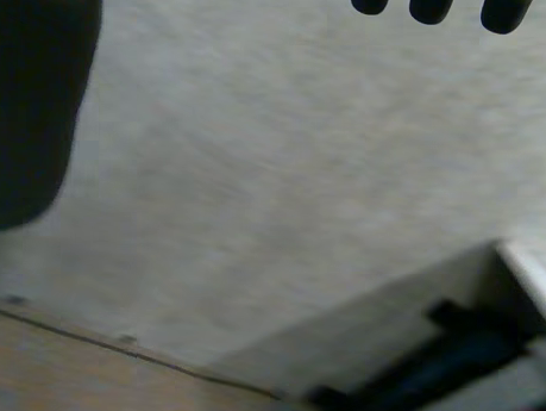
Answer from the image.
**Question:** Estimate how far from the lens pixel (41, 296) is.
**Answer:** 97.8 cm

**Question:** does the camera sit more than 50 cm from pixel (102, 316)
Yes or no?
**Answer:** yes

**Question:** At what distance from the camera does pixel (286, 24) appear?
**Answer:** 66.5 cm

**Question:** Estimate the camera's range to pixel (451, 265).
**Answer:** 110.2 cm

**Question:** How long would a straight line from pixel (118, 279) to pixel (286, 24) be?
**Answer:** 61.6 cm

